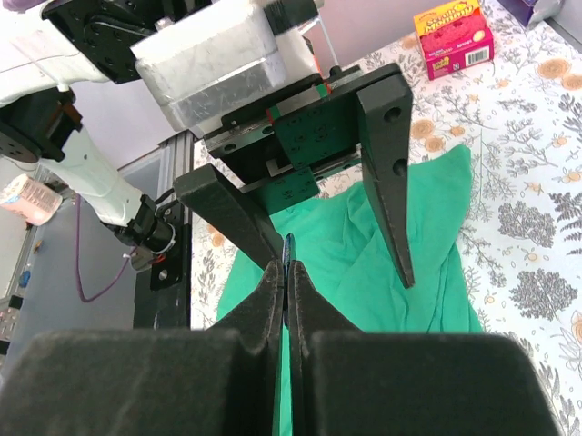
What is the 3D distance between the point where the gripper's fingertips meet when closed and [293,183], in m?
0.077

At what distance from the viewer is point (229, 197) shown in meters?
0.171

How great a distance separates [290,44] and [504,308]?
0.412 metres

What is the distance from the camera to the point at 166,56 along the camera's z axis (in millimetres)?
103

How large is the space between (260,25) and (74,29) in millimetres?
179

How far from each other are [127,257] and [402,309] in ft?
1.880

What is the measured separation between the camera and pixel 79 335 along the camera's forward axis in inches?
1.36

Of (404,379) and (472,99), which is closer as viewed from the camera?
(404,379)

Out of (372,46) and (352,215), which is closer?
(352,215)

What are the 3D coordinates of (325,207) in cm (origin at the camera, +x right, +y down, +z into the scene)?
(5.3, -2.3, 56.7)

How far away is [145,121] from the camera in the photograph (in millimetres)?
843

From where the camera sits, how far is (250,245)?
0.196 meters

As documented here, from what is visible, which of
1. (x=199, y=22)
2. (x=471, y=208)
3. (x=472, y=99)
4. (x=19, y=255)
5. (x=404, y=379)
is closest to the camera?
(x=404, y=379)

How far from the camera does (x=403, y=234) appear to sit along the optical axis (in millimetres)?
198

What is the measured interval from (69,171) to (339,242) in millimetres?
378

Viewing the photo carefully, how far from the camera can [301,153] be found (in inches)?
7.32

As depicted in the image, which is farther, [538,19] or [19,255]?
[19,255]

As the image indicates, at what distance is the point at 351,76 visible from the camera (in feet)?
0.521

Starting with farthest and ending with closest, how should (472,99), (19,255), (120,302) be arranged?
(19,255)
(120,302)
(472,99)

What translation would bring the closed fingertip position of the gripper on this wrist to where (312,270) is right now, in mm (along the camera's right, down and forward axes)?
(33, 52, 383)

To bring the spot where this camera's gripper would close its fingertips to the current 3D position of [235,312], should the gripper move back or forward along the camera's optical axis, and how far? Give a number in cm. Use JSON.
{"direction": "back", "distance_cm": 5.7}

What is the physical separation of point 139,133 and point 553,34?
84.5 centimetres

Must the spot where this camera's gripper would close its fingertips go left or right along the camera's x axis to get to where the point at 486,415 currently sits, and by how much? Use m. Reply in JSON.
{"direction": "right", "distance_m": 0.018}

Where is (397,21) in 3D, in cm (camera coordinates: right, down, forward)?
(21.3, -40.2, 70.7)

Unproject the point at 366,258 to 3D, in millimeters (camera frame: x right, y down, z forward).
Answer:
(104, 50, 493)

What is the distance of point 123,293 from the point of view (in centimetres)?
71.0

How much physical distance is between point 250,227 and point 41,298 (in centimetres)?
87.4
